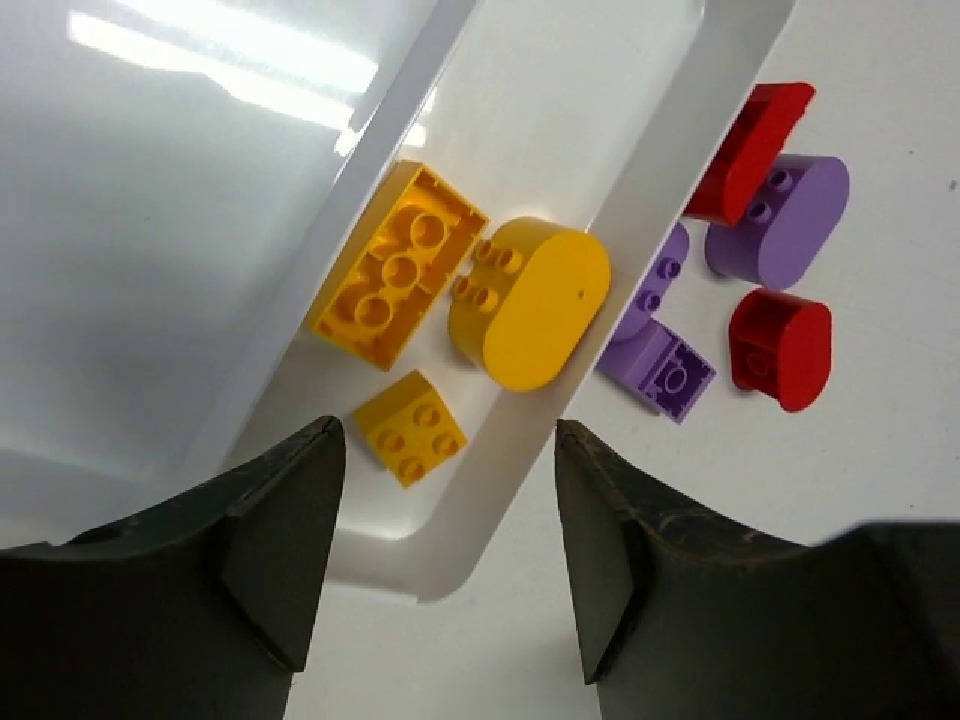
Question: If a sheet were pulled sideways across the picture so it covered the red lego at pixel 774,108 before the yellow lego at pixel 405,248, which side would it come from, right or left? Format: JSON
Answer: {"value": "right"}

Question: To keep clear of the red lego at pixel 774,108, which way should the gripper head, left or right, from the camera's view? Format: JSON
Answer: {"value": "left"}

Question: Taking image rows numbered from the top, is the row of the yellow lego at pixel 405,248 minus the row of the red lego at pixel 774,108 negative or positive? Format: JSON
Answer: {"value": "positive"}

